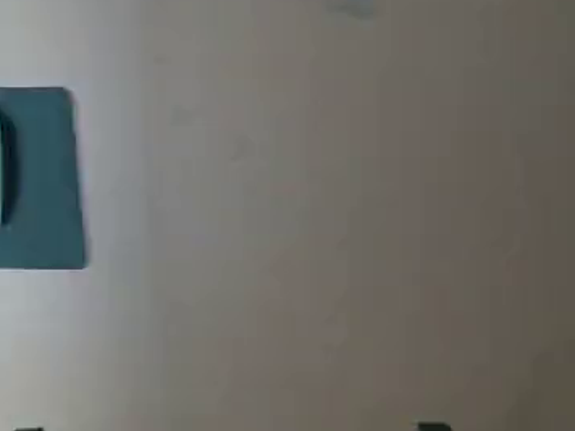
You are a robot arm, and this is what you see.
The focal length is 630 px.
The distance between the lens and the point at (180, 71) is 519 mm.
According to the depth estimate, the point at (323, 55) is 513 mm from the camera.
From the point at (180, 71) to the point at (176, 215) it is 124 mm.
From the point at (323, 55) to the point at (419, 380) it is 308 mm.
